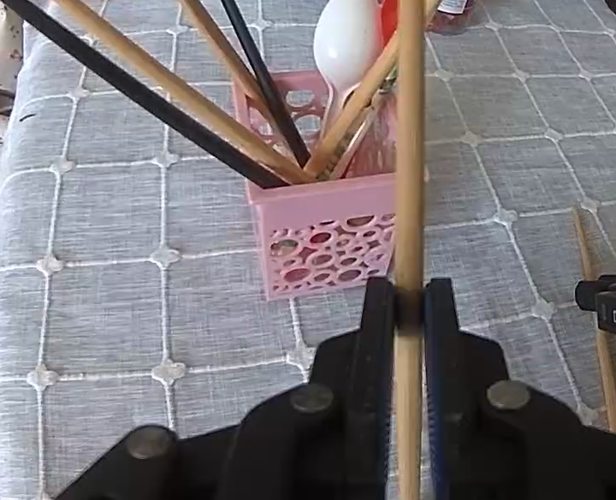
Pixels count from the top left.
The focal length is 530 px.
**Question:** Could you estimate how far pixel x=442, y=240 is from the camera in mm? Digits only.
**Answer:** 314

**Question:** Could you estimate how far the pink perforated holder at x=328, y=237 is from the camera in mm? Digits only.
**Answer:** 245

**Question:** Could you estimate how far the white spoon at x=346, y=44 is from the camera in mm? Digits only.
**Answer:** 231

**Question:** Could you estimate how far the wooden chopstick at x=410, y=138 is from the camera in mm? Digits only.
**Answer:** 133

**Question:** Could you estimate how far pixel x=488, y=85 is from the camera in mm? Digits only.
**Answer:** 392

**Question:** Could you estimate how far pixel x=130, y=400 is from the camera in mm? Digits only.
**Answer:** 253

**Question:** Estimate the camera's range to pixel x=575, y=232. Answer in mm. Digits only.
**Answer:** 321

